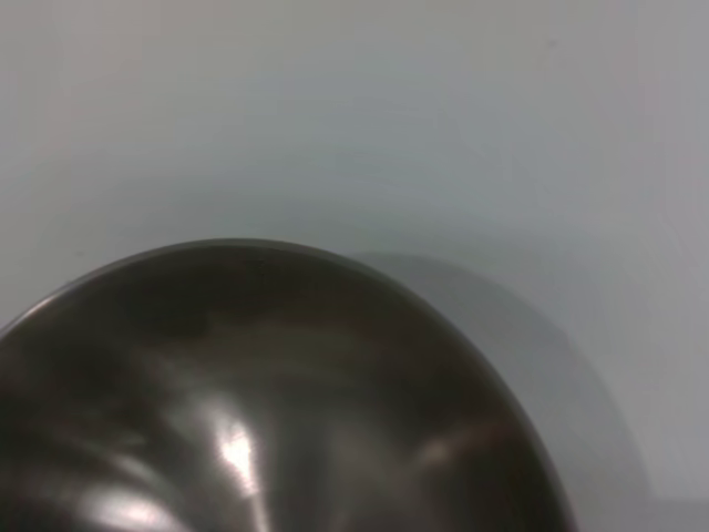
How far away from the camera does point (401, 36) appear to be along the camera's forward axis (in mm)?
354

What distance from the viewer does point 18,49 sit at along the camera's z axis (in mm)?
410

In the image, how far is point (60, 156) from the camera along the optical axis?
373mm

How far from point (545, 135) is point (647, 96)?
0.049 metres

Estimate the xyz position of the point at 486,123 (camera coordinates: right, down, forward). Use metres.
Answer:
(0.060, -0.070, 0.325)

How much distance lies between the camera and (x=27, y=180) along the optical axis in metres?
0.373

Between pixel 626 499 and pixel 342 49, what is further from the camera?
pixel 342 49

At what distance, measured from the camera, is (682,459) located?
273 millimetres

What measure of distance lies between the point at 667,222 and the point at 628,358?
0.062m

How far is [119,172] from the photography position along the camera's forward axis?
1.183 feet

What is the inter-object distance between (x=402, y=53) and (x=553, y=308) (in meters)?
0.155

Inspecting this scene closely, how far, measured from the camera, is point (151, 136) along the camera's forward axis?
1.195ft

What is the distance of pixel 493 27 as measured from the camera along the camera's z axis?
0.344 meters

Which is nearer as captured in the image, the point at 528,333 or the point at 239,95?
the point at 528,333

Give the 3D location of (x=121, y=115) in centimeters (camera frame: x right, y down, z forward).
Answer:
(-13.3, -8.4, 37.4)

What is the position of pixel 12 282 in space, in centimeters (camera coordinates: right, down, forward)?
(-18.0, 0.7, 35.0)

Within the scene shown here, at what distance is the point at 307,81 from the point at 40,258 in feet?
0.548

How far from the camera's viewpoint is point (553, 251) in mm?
296

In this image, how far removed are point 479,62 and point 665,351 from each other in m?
0.164

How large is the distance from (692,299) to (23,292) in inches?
12.53

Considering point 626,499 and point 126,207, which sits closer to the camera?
point 626,499
